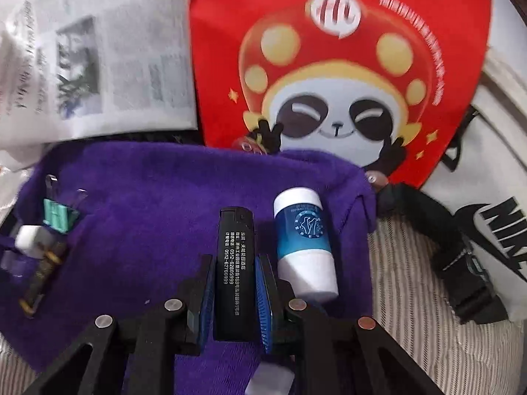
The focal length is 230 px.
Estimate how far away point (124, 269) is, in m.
0.154
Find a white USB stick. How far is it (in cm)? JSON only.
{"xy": [267, 392], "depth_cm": 8.7}
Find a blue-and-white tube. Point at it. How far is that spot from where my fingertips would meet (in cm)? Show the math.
Where the fingertips would meet: pixel (237, 265), depth ≈ 12.9 cm
Blue-and-white tube: pixel (304, 243), depth ≈ 12.9 cm
Ahead = object depth − fingertip depth = 12.9 − 12.9 = 0.0 cm
Right of the fingertips ≈ 4.0 cm
Down from the fingertips ≈ -1.2 cm
Total distance = √(ahead² + right² + down²) = √(0.0² + 4.0² + (-1.2)²) = 4.2 cm
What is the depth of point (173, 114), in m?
0.188
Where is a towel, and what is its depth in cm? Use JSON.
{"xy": [142, 211], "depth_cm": 18.7}
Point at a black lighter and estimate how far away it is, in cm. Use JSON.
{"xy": [233, 269], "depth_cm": 11.7}
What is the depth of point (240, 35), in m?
0.127
